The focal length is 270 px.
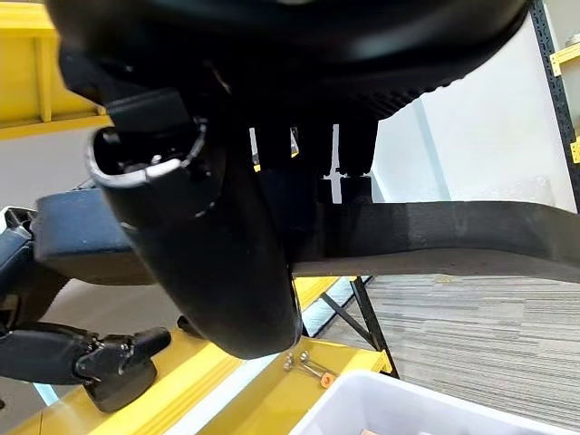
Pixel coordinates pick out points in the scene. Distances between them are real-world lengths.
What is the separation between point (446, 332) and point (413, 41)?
4.832 feet

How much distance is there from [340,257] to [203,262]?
1.55 inches

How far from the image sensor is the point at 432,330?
1.283 meters

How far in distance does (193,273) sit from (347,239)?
44 mm

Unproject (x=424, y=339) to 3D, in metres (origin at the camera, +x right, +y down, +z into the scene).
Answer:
(0.616, 0.523, 1.253)

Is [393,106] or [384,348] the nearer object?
[393,106]

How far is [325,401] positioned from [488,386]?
2.570ft

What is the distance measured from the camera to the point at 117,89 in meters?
0.049

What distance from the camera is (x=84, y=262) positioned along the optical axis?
9.0 centimetres

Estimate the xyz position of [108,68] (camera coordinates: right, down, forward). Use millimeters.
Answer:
(-30, -26, 46)

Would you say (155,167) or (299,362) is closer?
(155,167)

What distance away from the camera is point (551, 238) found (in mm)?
78

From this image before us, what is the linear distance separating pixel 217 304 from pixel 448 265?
7.2cm

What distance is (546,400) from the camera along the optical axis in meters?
0.813

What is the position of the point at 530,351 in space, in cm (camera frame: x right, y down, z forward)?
(86.8, 45.6, 98.0)

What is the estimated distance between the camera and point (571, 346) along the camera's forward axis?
3.036 feet

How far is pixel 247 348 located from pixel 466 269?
0.247 feet

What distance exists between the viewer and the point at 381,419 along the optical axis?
50.7cm

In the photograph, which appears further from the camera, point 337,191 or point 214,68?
point 337,191

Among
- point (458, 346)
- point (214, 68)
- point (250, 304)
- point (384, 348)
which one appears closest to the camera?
point (214, 68)

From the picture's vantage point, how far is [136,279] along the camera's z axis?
10.4 centimetres

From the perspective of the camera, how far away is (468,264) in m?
0.085

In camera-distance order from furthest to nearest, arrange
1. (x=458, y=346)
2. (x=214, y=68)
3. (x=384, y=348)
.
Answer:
(x=458, y=346), (x=384, y=348), (x=214, y=68)
